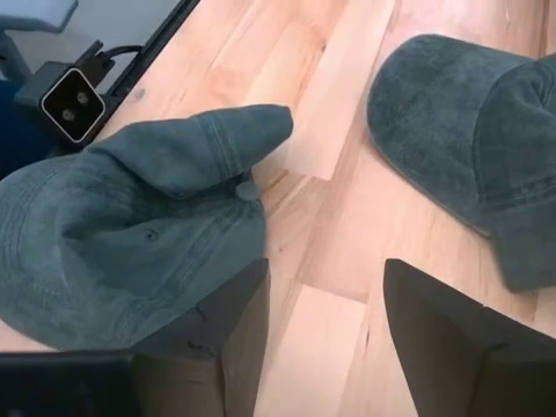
In the camera picture, the jaws need to travel toward the grey hat at (x=522, y=138) by going up.
Ignoring sideways offset, the grey hat at (x=522, y=138) is ahead of the fingertips along the gripper's pointing direction by 11.9 centimeters.
